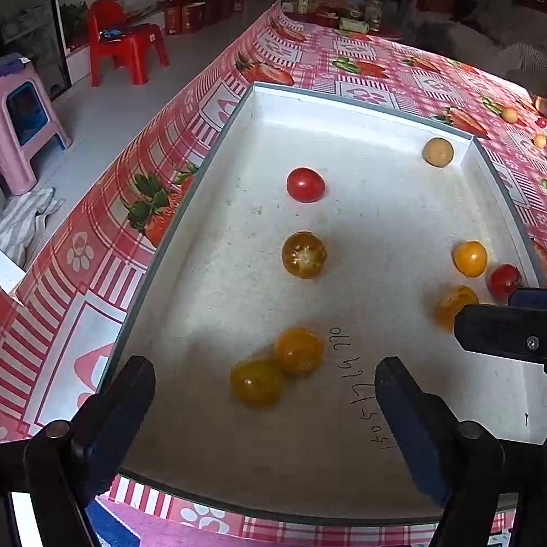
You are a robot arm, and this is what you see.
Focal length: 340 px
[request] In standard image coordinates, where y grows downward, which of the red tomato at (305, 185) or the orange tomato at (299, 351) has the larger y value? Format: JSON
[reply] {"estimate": "the orange tomato"}
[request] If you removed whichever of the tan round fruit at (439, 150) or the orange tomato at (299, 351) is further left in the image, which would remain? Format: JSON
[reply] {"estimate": "the tan round fruit"}
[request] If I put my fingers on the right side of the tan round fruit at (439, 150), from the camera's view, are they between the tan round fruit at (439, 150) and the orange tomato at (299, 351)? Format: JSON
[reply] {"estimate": "no"}
